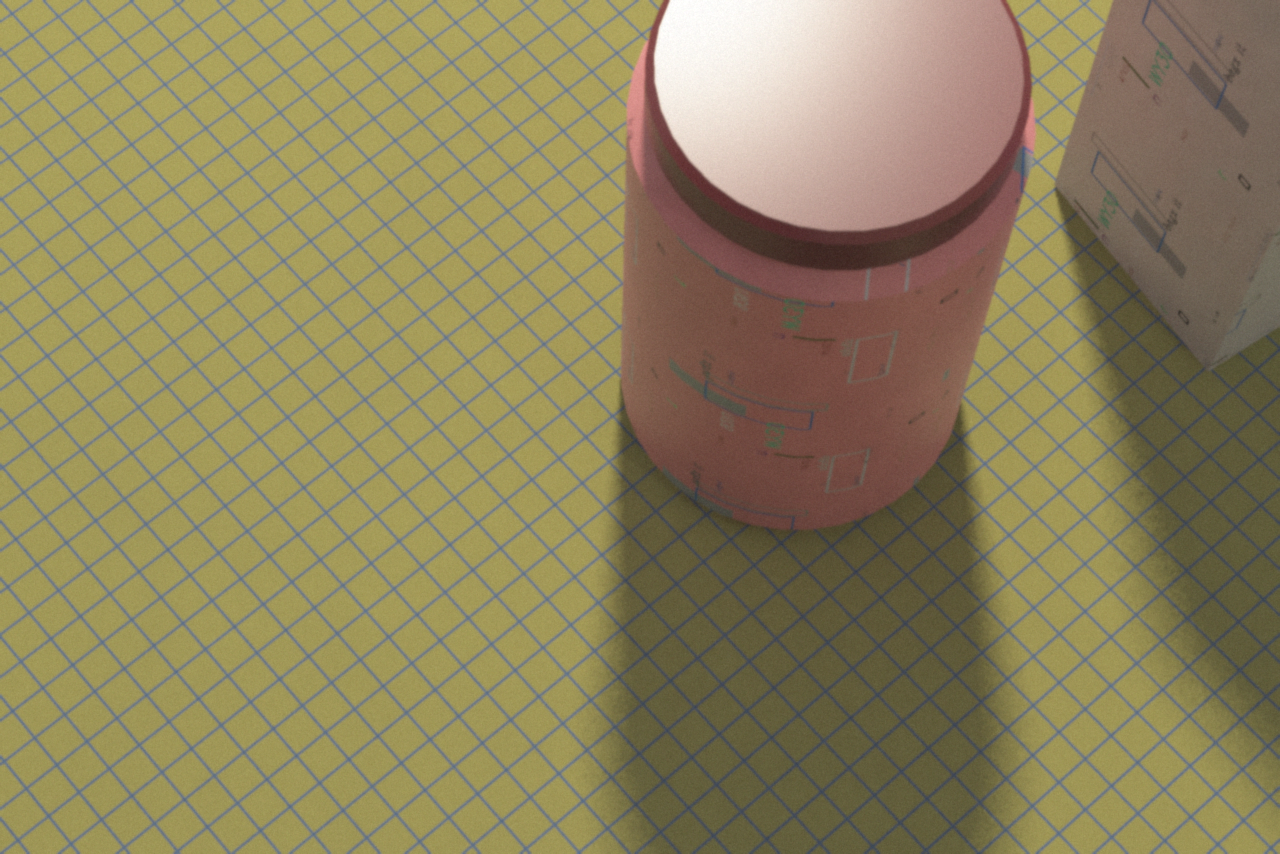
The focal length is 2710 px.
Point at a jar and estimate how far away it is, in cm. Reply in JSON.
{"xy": [815, 242], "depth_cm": 53.1}
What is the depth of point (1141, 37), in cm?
62.2
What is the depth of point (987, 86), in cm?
54.3
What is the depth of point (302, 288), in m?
0.689
